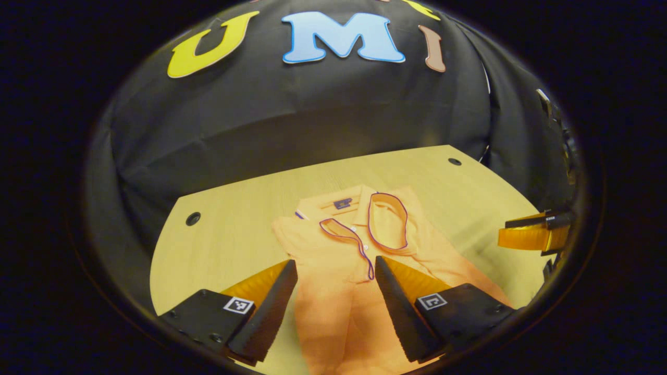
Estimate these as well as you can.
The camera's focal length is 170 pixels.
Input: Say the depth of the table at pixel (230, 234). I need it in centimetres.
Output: 30.9 cm
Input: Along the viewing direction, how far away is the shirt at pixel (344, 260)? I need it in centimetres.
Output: 23.2 cm
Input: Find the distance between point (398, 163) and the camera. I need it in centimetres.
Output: 50.4 cm
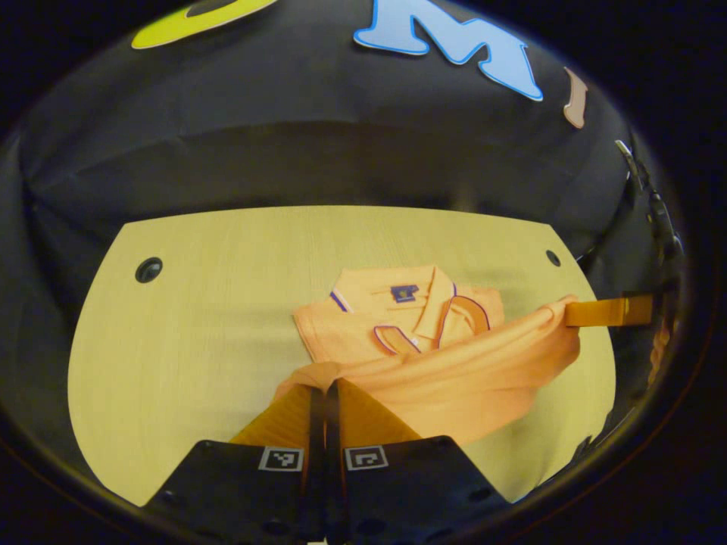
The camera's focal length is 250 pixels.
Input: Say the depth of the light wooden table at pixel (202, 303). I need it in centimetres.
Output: 29.3 cm
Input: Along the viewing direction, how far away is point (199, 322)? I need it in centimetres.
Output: 27.4 cm
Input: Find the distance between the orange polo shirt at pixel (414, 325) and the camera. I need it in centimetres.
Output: 32.0 cm
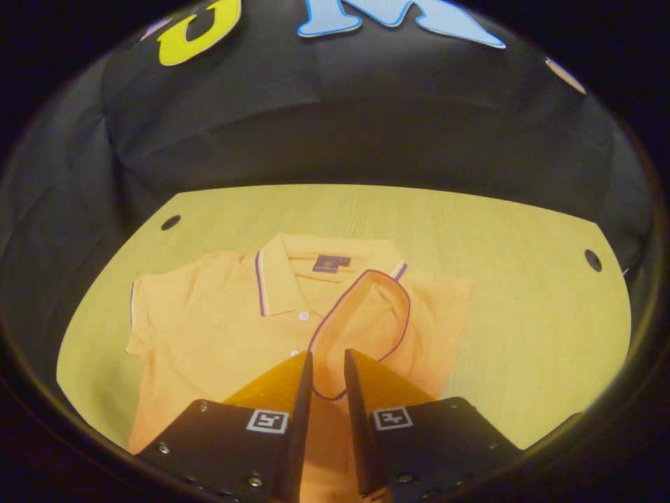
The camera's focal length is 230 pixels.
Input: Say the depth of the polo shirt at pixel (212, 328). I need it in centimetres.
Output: 19.7 cm
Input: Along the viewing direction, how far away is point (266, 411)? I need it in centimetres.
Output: 6.3 cm
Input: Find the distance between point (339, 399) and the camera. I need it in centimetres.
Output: 13.7 cm
